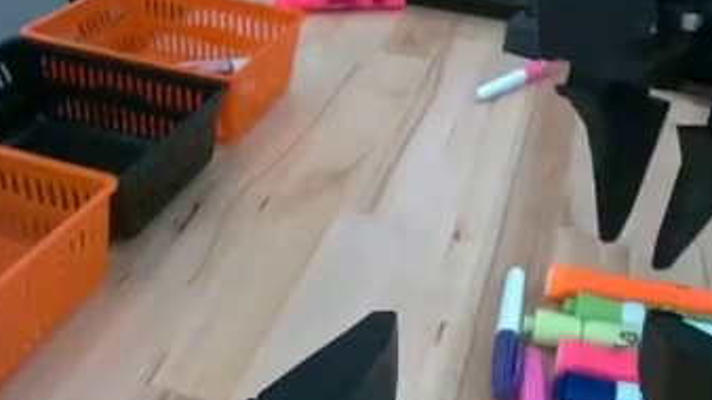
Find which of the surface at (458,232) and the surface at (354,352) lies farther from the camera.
The surface at (458,232)
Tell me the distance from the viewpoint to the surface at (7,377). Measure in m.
0.326 meters
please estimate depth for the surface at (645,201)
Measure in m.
0.429 meters
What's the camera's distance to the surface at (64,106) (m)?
0.488 meters
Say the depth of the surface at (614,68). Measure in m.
0.237 meters
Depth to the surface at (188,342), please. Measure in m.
0.342 meters
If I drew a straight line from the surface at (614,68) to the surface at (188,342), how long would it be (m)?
0.233 meters
